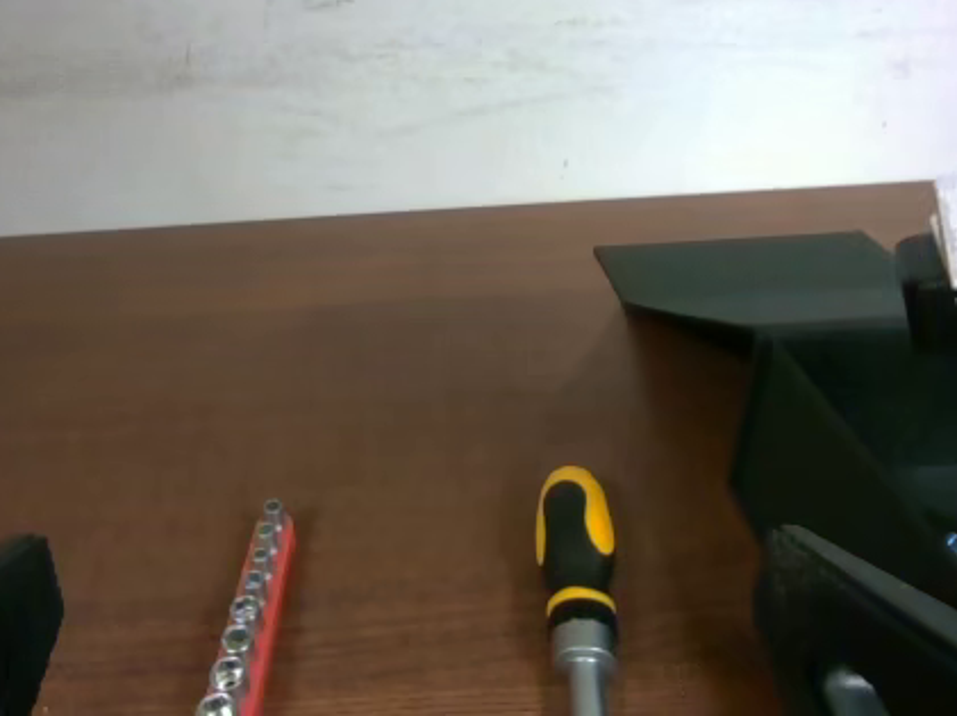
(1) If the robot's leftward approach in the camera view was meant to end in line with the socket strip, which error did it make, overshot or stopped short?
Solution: Stopped short
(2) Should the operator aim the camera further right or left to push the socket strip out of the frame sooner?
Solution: Right
